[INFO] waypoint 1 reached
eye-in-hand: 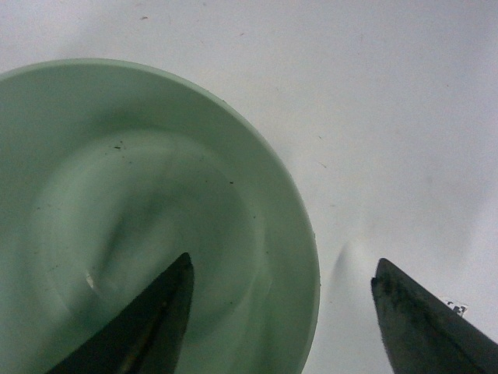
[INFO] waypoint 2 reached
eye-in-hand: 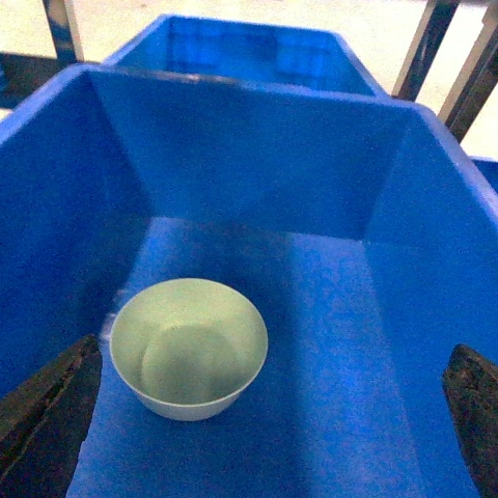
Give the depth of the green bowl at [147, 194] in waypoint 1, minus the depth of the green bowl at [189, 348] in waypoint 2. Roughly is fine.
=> -0.24 m
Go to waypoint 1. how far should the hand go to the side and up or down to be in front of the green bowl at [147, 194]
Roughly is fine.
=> 0.05 m to the left, 0.01 m up
